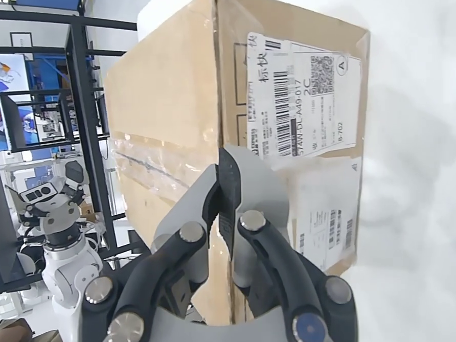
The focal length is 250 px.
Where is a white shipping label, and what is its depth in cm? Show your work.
Pixel: (298, 103)
Endpoints: (298, 157), (305, 45)
Apparent size = sqrt((305 - 298)**2 + (157 - 45)**2) = 112 px
Real size ~ 7.7 cm
Depth = focal length * real size / apparent size = 250 * 7.7 / 112 = 17.2 cm
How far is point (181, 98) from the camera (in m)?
0.162
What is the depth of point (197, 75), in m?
0.142
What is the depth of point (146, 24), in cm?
64.4
